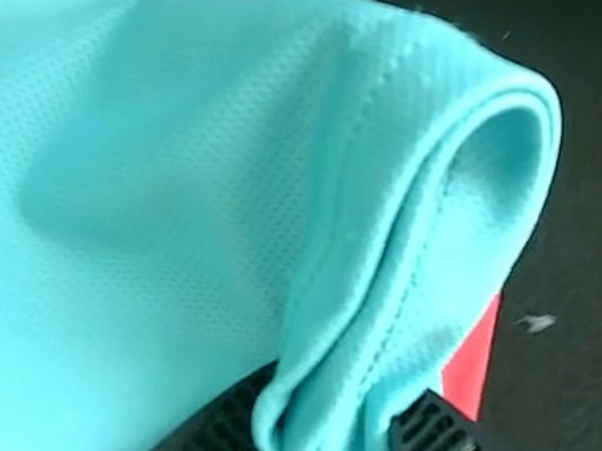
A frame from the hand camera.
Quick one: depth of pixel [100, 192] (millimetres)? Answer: 137
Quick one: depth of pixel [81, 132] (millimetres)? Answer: 140
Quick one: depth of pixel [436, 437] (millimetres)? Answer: 102
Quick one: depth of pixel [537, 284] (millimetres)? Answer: 205
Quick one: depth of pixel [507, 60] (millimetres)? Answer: 211
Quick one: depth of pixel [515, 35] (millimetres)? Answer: 212
